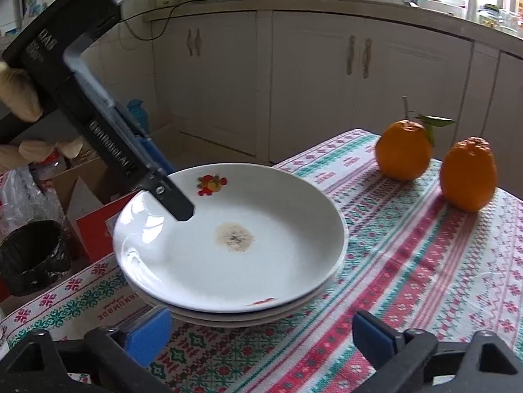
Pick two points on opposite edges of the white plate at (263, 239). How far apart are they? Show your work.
Real size ≈ 17.7 cm
Opposite edges: (113, 238), (347, 238)
Apparent size = 347 - 113 = 234 px
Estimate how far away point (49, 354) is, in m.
0.07
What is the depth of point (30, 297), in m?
0.68
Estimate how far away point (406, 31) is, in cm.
76.7
